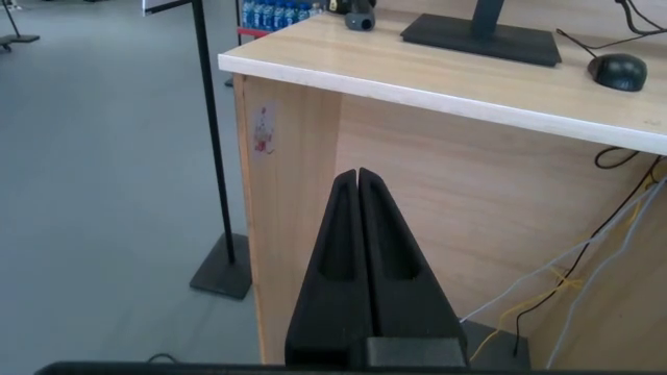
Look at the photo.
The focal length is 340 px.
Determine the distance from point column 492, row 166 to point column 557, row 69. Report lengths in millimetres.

about 415 mm

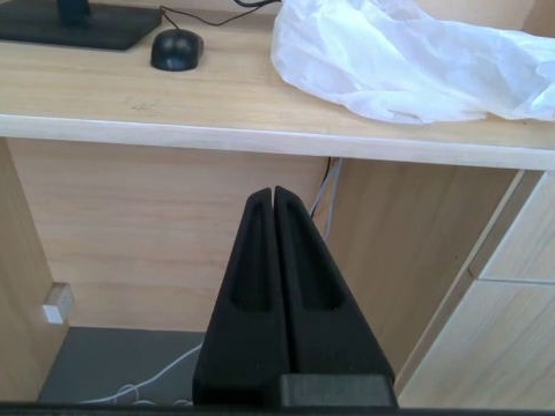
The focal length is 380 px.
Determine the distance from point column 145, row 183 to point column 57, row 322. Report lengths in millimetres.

about 524 mm

